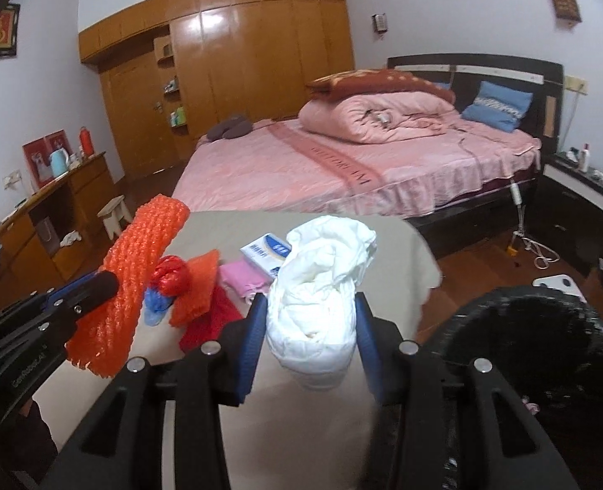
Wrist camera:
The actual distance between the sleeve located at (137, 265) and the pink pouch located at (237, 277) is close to 19 cm.
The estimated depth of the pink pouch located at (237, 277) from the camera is 34 cm.
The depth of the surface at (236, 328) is 10 cm.
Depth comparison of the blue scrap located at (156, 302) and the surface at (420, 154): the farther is the surface at (420, 154).
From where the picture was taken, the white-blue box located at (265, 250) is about 36 cm away.
